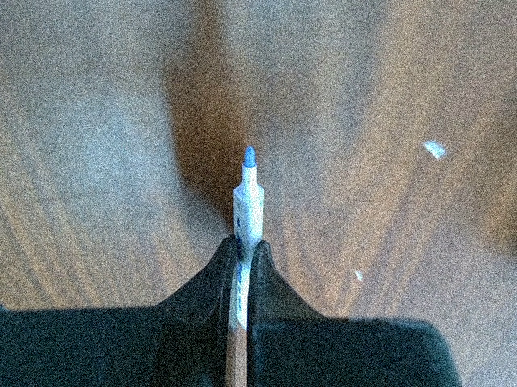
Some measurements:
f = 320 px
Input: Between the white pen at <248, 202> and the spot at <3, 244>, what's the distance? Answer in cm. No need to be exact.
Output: 11
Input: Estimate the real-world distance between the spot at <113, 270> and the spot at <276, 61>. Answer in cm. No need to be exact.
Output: 13
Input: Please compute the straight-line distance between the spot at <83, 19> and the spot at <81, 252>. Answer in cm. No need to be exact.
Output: 10
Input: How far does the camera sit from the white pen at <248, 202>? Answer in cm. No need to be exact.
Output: 13
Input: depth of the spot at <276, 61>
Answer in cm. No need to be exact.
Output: 12
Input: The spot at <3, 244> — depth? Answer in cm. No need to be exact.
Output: 14
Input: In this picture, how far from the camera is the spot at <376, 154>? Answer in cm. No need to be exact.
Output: 15
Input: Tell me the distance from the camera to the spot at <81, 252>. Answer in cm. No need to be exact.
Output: 15
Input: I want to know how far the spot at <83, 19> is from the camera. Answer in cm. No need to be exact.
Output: 10
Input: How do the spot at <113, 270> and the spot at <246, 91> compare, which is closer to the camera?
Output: spot at <246, 91>
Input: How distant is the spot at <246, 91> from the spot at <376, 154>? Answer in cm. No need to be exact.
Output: 7
